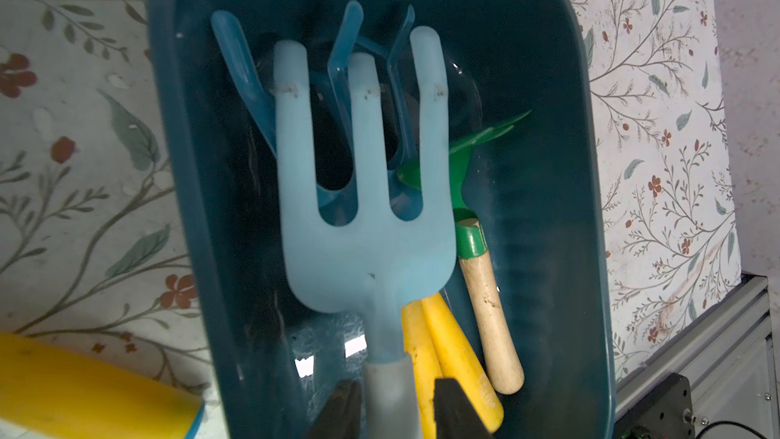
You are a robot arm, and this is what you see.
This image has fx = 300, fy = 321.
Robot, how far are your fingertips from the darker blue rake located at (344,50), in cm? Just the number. 11.4
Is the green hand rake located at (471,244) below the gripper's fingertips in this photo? no
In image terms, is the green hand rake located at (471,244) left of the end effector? no
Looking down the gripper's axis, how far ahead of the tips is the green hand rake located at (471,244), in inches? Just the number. 3.0
